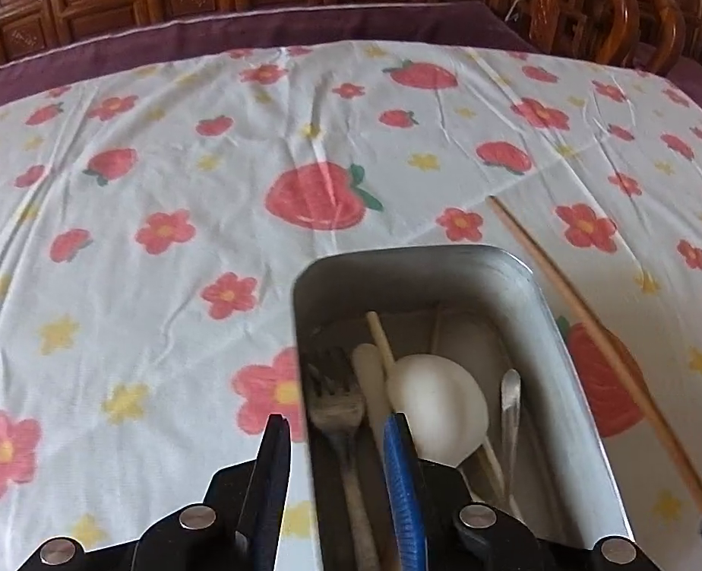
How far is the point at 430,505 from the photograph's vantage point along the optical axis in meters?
0.08

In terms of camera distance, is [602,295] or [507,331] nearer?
[507,331]

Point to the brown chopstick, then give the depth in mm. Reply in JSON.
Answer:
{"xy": [627, 372], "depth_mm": 250}

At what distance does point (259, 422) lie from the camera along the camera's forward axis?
22.6 cm

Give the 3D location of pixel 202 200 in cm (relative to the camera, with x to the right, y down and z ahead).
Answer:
(-11.1, -6.5, 33.4)

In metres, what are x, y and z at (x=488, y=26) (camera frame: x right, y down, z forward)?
(0.321, -0.604, 0.933)

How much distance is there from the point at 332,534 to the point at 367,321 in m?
0.12

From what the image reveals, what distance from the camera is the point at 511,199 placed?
34.7cm

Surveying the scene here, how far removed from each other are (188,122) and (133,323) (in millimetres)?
233

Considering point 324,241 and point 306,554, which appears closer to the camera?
point 306,554

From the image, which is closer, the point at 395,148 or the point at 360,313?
the point at 360,313

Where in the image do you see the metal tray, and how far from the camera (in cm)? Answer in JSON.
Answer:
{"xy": [542, 345], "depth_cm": 21.5}

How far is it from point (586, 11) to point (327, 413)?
3.068ft

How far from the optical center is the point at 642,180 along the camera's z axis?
38.7 cm

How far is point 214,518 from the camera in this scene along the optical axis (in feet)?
0.25

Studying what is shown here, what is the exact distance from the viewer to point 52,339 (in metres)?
0.25

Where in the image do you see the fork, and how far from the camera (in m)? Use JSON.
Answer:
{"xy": [339, 403], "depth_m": 0.217}

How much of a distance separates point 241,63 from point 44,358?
405mm

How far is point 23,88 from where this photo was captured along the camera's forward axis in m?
0.76

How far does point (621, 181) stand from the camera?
38.2 cm
